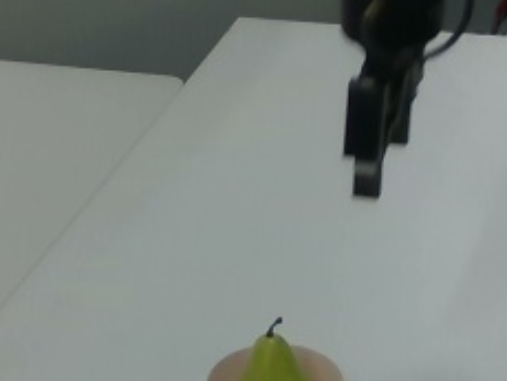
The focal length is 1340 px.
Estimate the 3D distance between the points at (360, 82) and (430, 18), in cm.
6.9
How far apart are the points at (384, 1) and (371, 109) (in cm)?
7.7
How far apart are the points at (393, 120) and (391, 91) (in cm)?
2.1
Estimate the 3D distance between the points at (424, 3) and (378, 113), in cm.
8.4
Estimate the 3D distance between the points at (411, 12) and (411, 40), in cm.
2.2
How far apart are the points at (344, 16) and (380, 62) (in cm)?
4.4
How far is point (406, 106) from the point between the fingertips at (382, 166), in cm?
5.5
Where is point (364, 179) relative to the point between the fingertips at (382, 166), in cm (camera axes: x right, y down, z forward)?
-2.2, 1.8, -5.1
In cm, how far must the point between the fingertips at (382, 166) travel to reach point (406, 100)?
5.9
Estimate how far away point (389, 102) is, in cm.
101.8
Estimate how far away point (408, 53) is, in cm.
103.0
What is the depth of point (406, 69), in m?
1.009
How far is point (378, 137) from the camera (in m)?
0.988
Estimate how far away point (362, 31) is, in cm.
98.4
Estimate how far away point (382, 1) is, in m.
0.970
